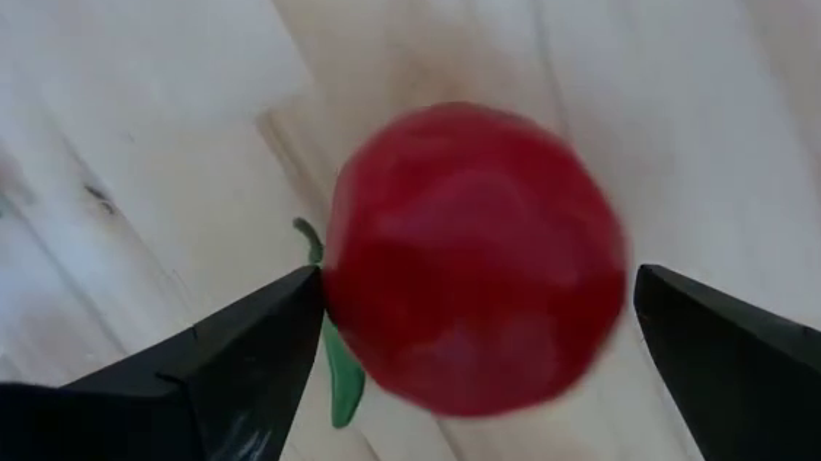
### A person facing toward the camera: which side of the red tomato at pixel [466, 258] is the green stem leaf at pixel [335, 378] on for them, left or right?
Right

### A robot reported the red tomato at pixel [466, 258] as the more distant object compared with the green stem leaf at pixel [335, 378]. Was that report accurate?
No

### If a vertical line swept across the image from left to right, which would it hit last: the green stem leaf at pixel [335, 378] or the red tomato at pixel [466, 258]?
The red tomato

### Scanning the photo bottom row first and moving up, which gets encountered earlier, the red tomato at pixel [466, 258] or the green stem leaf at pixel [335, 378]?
The green stem leaf

